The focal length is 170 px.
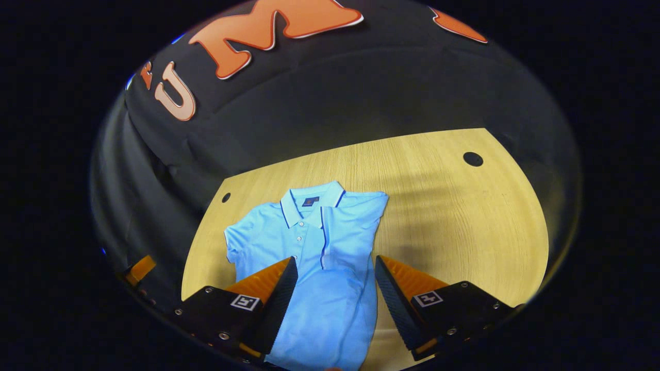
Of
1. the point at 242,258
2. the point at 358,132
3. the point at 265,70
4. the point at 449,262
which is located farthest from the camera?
the point at 358,132

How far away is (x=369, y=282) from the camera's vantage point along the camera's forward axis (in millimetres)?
215

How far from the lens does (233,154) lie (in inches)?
20.87

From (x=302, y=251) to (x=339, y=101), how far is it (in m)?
0.370

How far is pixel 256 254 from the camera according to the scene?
333mm

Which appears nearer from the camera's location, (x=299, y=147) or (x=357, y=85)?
(x=357, y=85)

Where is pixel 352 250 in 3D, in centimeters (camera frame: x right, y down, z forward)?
(3.6, 11.5, 25.8)

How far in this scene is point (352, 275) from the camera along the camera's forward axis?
0.228m

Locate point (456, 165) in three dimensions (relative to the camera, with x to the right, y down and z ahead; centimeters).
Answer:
(28.3, -6.1, 29.1)

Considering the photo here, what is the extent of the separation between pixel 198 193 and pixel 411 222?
833mm

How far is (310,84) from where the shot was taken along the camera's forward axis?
0.922 ft

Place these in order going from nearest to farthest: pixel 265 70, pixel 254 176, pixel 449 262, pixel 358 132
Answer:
pixel 449 262
pixel 265 70
pixel 358 132
pixel 254 176

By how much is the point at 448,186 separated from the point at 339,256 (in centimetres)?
25.9

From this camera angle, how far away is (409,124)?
0.374 m

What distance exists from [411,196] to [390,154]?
0.496 ft

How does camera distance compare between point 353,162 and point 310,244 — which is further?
point 353,162

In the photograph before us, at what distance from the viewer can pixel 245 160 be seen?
0.562 m

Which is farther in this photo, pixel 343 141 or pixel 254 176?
pixel 254 176

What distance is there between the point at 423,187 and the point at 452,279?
0.683 feet

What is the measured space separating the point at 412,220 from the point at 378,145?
0.264 meters

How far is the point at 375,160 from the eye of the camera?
39.7 centimetres

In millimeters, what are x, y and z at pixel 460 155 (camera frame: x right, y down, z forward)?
(314, -93, 300)

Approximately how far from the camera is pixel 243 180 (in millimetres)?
604
